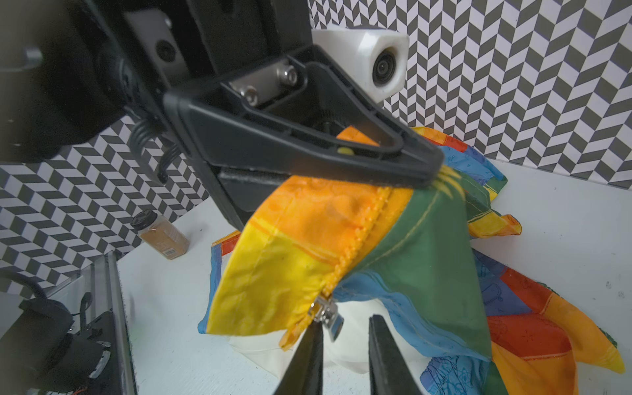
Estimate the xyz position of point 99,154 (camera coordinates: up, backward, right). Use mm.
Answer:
(116, -526, -566)

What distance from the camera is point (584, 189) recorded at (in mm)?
425

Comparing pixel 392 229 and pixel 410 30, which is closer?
pixel 392 229

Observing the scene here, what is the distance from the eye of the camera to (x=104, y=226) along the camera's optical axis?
1.891 feet

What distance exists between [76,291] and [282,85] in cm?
81.1

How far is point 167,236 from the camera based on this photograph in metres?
0.508

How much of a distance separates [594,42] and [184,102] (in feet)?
1.877

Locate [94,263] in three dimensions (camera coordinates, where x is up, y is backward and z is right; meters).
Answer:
(-0.146, -0.599, -0.656)

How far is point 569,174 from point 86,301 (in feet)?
3.632

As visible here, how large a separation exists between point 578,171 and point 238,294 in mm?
644

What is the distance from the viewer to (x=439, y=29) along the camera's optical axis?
1.498 ft

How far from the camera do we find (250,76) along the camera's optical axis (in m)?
0.086

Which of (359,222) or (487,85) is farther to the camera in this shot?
(487,85)

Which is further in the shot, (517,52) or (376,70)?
(517,52)

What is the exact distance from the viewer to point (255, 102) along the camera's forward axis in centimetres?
8.8

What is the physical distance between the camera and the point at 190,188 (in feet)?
2.197

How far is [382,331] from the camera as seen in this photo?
0.077 meters
